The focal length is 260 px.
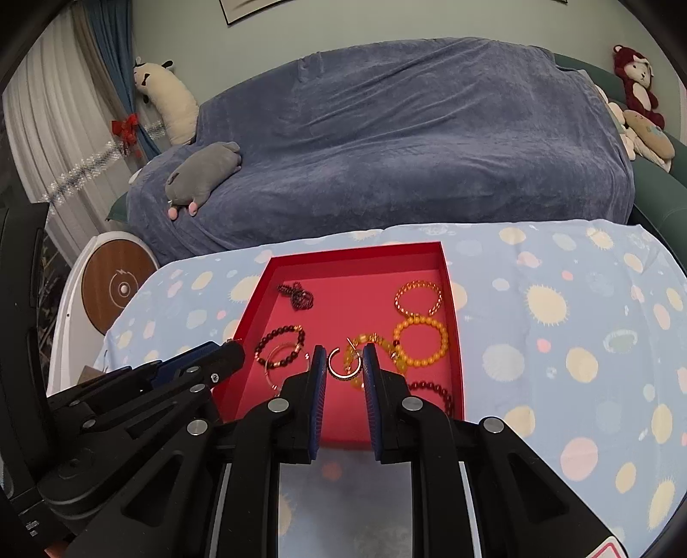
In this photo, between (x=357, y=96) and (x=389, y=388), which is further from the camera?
(x=357, y=96)

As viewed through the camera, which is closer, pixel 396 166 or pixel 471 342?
pixel 471 342

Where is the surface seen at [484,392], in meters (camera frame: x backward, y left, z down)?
(-0.222, -0.138, 0.102)

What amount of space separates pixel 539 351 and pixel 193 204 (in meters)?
1.197

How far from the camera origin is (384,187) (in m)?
0.783

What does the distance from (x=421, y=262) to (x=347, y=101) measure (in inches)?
40.12

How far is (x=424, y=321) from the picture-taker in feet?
0.970

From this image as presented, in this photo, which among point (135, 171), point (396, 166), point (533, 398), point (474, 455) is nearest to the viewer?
point (474, 455)

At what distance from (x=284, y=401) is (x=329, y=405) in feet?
0.652

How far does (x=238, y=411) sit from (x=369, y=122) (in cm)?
112.7

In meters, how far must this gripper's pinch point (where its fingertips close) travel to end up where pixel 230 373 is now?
0.069

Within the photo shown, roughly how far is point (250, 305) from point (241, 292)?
0.114 metres

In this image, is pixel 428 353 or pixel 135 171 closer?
pixel 428 353

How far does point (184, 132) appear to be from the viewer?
126.8 centimetres

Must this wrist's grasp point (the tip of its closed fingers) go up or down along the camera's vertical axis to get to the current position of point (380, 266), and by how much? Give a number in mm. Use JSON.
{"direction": "up", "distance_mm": 67}

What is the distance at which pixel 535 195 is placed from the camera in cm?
66.9

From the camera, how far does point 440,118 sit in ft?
2.842

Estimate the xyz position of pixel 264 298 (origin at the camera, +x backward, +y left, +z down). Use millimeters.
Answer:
(-357, 111, 13)

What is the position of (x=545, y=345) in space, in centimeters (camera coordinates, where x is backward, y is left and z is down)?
(-23.2, -22.4, 6.3)

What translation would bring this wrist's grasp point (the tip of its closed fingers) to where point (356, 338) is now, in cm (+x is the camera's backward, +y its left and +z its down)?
(-17.5, -1.2, 2.1)

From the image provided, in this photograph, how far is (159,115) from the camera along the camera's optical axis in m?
1.230

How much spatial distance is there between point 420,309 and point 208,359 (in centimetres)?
24.9

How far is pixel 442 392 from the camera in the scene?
232mm

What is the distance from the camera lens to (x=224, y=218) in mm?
932

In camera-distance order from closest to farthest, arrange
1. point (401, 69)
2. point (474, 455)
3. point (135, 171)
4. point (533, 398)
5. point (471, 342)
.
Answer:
1. point (474, 455)
2. point (533, 398)
3. point (471, 342)
4. point (401, 69)
5. point (135, 171)

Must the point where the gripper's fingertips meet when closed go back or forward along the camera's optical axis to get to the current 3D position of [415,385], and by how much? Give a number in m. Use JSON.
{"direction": "forward", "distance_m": 0.115}

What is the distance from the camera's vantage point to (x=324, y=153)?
0.989m
